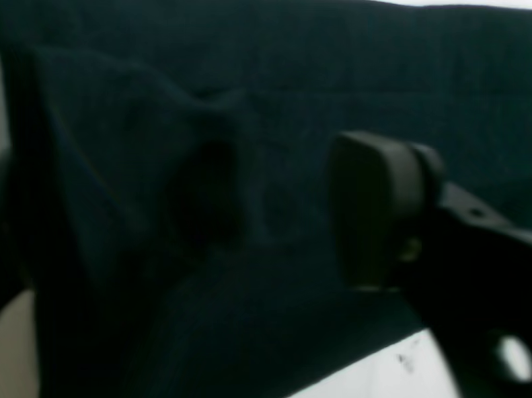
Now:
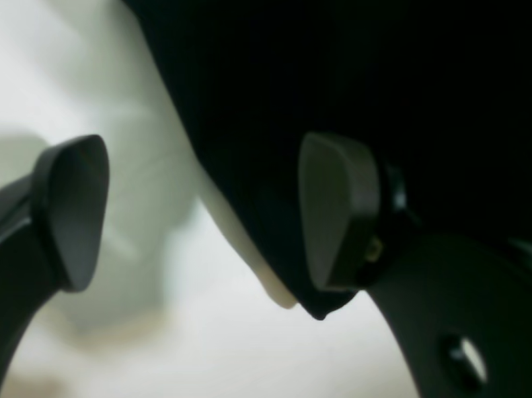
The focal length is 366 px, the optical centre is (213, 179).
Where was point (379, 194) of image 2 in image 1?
on the gripper
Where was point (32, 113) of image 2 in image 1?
out of view
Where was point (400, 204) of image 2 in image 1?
on the gripper
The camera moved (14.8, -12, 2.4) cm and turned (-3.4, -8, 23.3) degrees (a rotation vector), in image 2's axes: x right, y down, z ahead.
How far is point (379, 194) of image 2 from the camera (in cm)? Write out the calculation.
Match in image 1: it moves with the camera, so can't triangulate
Depth by eye ≈ 7.6 cm
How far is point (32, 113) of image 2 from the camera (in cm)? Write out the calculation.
Match in image 1: out of view, so can't triangulate
Depth by eye ≈ 15.3 cm
